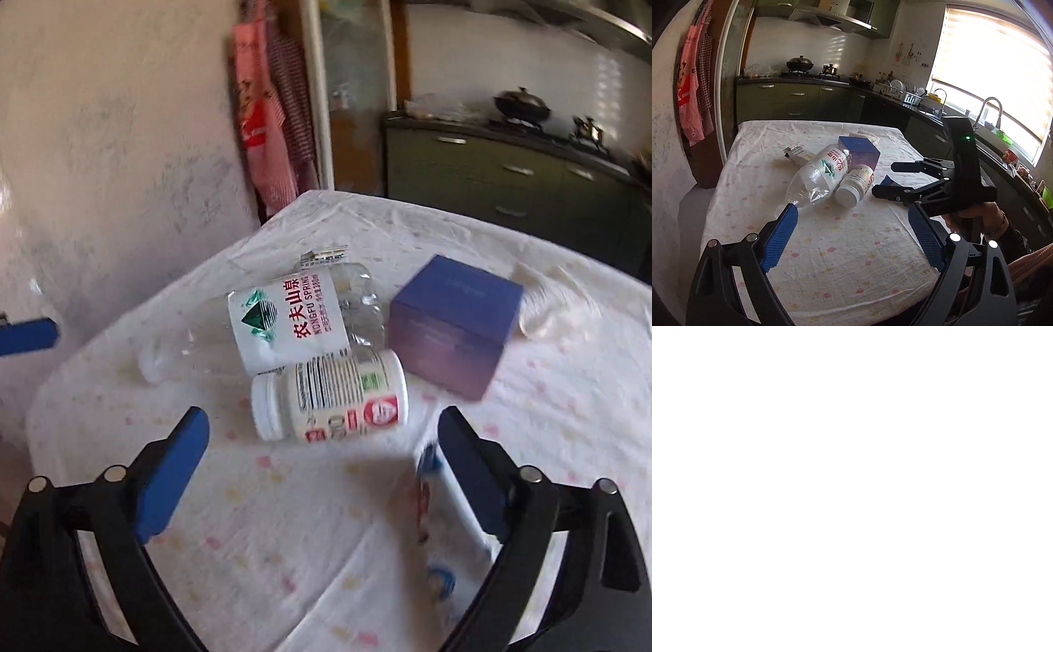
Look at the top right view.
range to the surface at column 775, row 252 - 7.1 cm
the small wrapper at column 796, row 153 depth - 30.7 cm
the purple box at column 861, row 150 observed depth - 32.8 cm
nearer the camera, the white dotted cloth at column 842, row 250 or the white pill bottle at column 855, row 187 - the white dotted cloth
